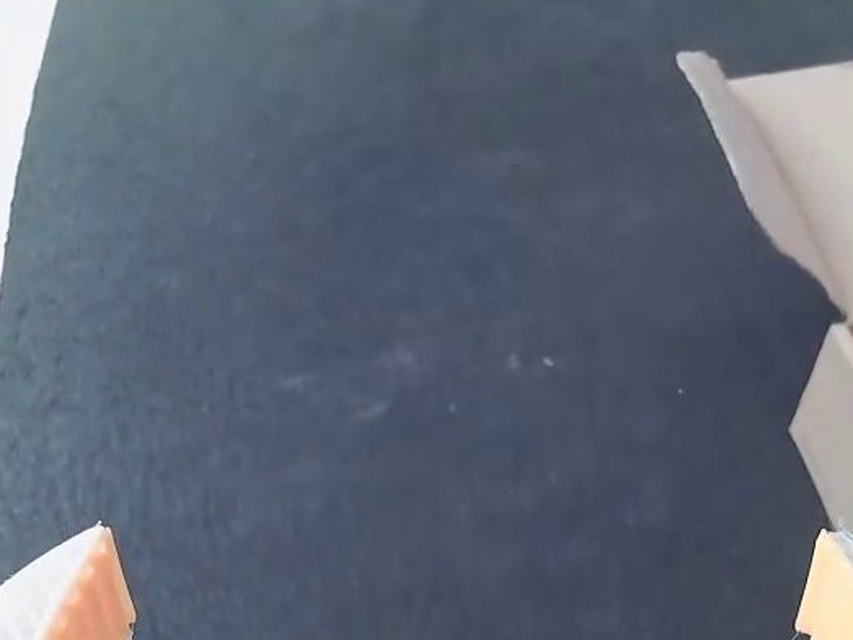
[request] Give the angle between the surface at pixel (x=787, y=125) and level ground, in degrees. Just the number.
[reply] 7
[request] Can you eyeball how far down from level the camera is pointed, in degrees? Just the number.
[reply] 54
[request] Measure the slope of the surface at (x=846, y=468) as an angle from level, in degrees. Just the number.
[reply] 90
